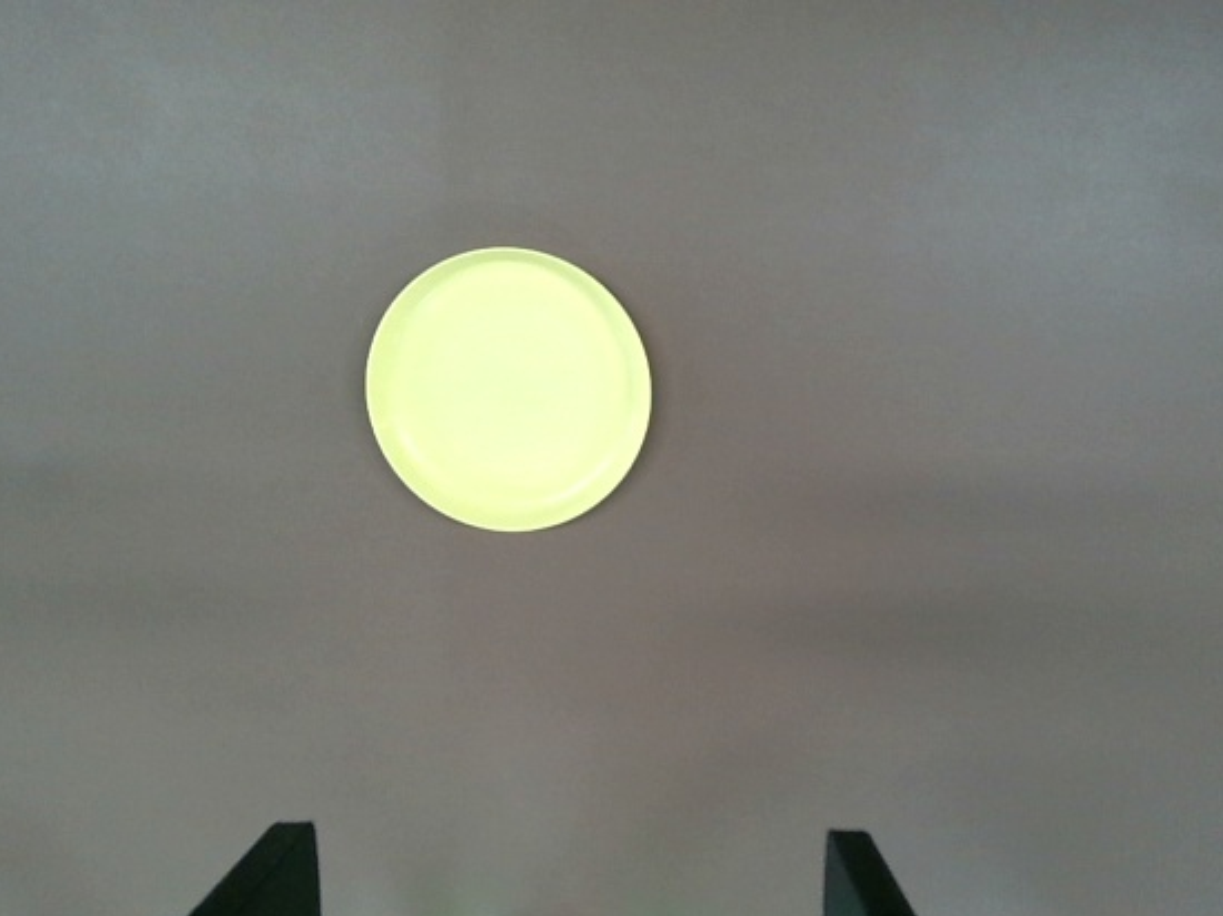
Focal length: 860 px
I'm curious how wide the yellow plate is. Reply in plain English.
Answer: Around 18.5cm across.
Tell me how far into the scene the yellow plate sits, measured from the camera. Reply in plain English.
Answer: The yellow plate sits about 57.0cm away.
